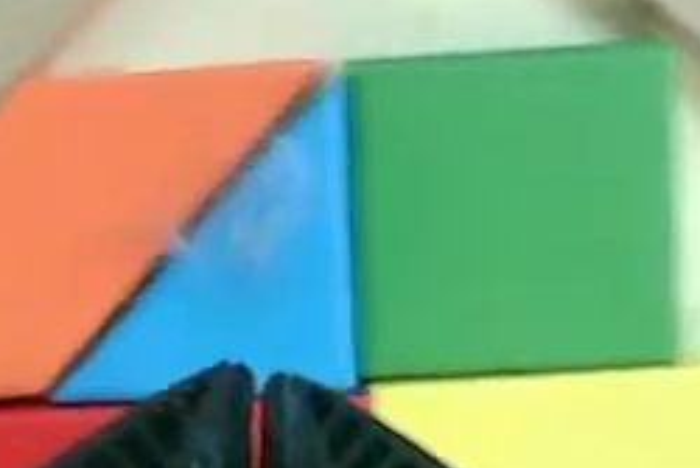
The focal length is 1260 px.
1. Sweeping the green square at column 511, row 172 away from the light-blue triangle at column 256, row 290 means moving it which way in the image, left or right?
right
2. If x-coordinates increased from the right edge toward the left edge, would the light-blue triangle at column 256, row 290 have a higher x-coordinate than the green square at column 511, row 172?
yes
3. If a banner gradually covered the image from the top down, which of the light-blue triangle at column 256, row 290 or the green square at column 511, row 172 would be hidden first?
the green square
